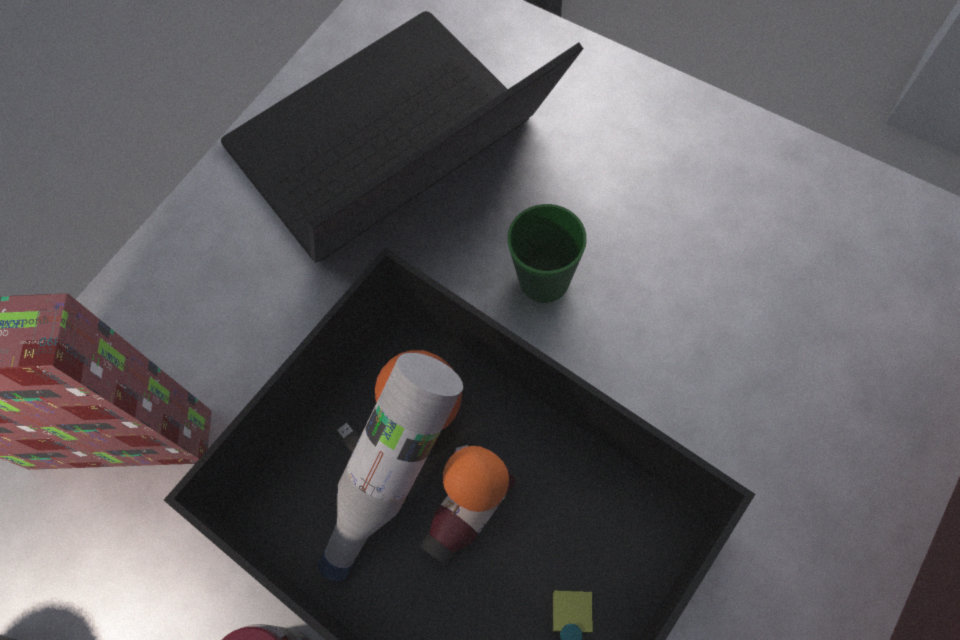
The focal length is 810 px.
* **3D dist the USB stick @ (x=349, y=437) to the cup @ (x=546, y=250):** 29 cm
* **the cup @ (x=546, y=250) depth estimate:** 88 cm
* **the laptop @ (x=380, y=130) observed depth:** 96 cm
* **the spot at (x=631, y=557) depth value:** 77 cm
* **depth to the USB stick @ (x=349, y=437):** 82 cm
* **the bottle @ (x=389, y=455) depth value:** 68 cm
* **the spot at (x=807, y=501) distance to camera:** 78 cm
* **the bottle @ (x=389, y=455) distance from the laptop @ (x=380, y=130):** 45 cm
